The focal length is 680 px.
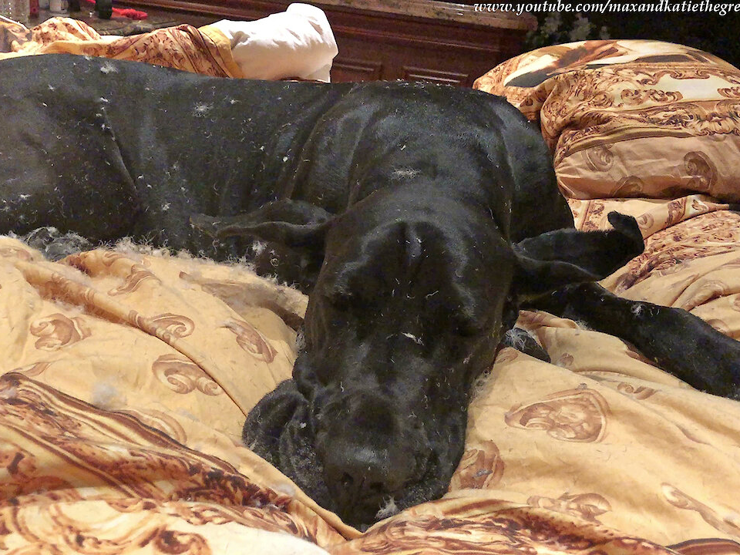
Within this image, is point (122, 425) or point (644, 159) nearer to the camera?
point (122, 425)

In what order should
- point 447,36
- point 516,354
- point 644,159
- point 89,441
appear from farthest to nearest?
point 447,36
point 644,159
point 516,354
point 89,441

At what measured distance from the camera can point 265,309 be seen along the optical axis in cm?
149

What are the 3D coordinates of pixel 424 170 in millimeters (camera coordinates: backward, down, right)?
(-1389, -218, 111)

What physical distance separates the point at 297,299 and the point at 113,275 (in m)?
0.40

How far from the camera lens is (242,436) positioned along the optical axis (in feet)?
3.47

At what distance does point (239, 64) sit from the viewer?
268 centimetres

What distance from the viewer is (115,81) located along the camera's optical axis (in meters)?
2.03

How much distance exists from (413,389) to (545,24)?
3348 mm

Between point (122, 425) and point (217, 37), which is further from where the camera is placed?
point (217, 37)

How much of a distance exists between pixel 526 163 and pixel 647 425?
79 centimetres

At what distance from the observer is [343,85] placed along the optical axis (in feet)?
6.57

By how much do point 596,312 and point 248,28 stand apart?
186cm

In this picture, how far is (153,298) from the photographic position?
132cm

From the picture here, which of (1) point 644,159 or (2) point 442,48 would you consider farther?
(2) point 442,48

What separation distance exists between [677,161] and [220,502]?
1.95 m

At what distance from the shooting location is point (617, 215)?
1.27 meters

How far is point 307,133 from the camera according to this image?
185cm

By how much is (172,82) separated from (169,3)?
94.7 inches

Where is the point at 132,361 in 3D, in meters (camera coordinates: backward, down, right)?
(-1.09, 0.13, -0.38)

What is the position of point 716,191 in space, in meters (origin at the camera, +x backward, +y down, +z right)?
(-2.22, -0.28, 1.14)

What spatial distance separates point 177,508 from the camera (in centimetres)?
68

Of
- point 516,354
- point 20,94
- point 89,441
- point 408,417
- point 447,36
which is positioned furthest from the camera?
point 447,36
